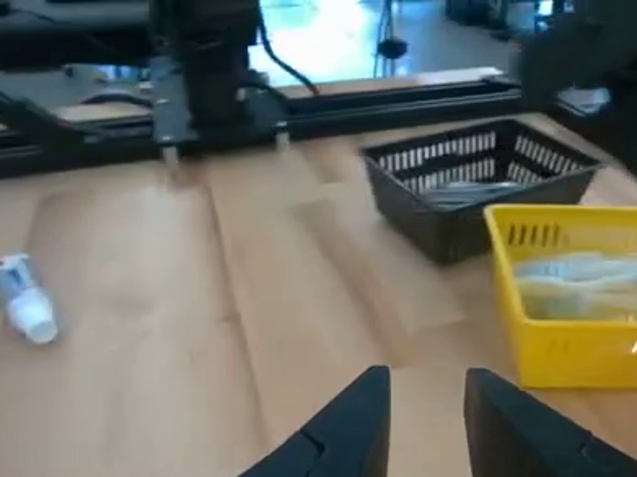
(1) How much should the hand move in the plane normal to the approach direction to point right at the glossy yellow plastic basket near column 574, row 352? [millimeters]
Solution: 83 millimeters to the right / 63 millimeters down
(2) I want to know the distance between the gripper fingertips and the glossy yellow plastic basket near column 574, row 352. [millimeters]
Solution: About 176 millimeters
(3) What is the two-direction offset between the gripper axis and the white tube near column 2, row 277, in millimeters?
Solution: 250 millimeters to the left / 47 millimeters down
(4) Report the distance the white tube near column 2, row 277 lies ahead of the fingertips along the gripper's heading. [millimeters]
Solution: About 213 millimeters
